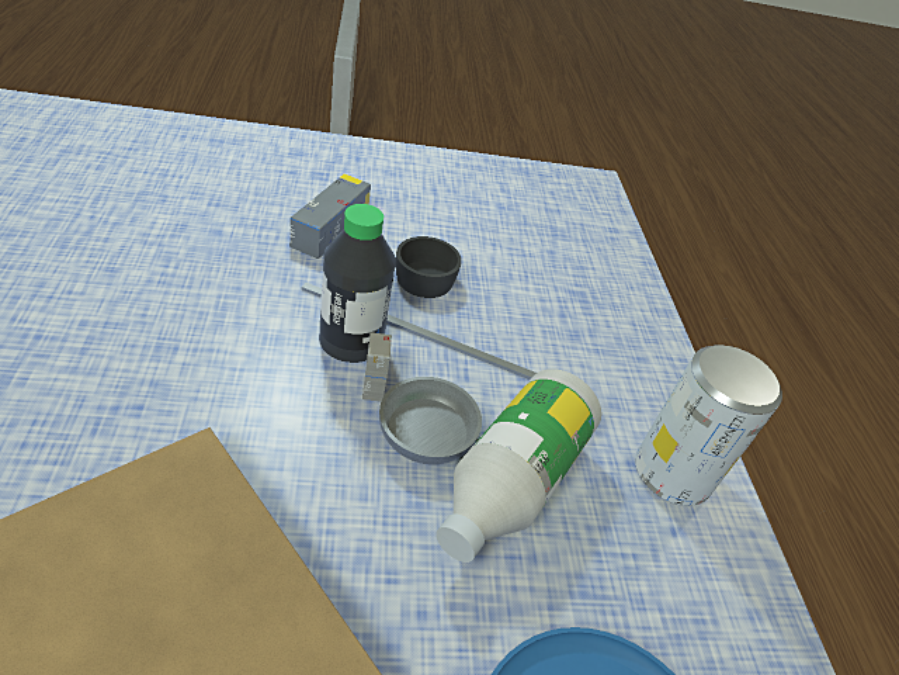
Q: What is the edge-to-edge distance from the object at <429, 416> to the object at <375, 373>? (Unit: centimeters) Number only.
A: 0.6
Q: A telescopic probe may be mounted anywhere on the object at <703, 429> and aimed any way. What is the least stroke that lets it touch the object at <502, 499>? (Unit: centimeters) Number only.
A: 4.0
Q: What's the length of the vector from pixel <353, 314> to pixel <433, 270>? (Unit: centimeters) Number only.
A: 16.8
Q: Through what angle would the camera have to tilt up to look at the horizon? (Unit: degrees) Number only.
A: 43
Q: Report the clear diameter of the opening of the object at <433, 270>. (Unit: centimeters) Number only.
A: 5.8
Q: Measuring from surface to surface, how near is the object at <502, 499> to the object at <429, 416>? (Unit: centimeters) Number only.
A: 0.6
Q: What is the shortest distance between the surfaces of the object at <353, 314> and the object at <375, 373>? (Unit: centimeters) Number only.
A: 1.8
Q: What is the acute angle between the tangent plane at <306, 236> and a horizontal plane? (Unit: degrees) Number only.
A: 90
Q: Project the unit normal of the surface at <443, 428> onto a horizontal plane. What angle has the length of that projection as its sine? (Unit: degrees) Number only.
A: 0
